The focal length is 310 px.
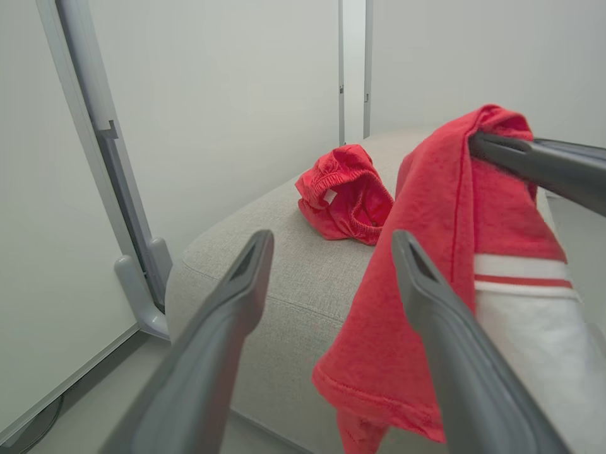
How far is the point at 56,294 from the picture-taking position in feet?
1.877

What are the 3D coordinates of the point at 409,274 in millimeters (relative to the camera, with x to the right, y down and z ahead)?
(29, 13, 81)

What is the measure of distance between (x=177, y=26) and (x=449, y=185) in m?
0.739

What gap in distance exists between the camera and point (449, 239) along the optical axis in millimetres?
144

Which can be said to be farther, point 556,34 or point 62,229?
point 556,34

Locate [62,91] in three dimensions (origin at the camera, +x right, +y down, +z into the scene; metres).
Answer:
(-0.384, -0.218, 0.520)

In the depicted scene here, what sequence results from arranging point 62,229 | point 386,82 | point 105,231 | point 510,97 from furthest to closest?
point 386,82
point 510,97
point 105,231
point 62,229

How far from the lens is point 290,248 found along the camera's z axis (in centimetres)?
42.0

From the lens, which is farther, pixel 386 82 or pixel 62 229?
pixel 386 82

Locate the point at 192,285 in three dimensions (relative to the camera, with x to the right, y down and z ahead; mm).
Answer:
(-148, 79, 439)

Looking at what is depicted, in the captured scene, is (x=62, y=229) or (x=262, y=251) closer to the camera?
(x=262, y=251)

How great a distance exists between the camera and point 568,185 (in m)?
0.125

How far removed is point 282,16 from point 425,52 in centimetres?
53.6

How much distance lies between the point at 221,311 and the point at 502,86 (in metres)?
1.237

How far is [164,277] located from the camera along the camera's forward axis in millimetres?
752

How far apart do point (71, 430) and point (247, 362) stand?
45.9 cm

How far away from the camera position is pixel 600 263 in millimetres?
786

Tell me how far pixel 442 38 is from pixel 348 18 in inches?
16.68

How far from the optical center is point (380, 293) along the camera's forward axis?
167mm

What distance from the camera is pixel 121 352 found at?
755 mm

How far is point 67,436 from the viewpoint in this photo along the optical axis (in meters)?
0.590

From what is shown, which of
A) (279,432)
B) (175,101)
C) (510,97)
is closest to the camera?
(279,432)

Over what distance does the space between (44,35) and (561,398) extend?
0.719 meters
